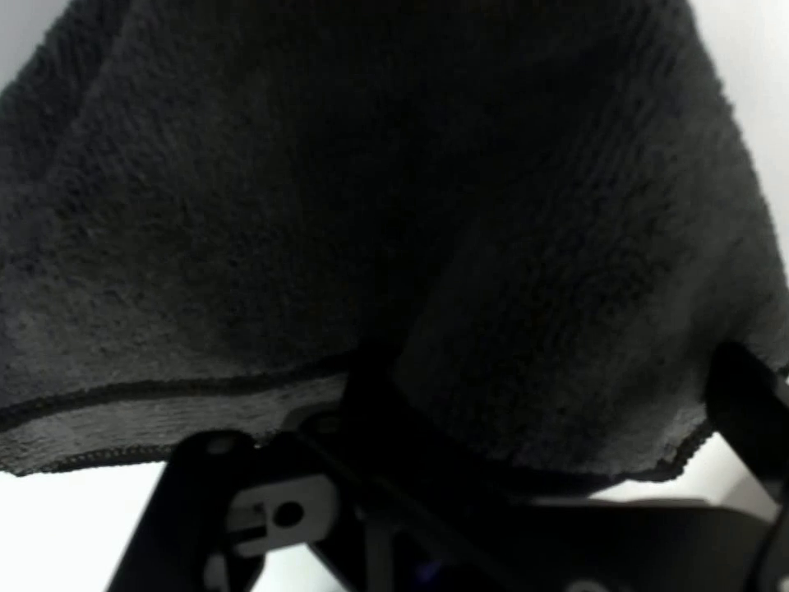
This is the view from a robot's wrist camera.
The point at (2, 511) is 0 centimeters above the tabletop.
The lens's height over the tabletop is 14 centimeters.
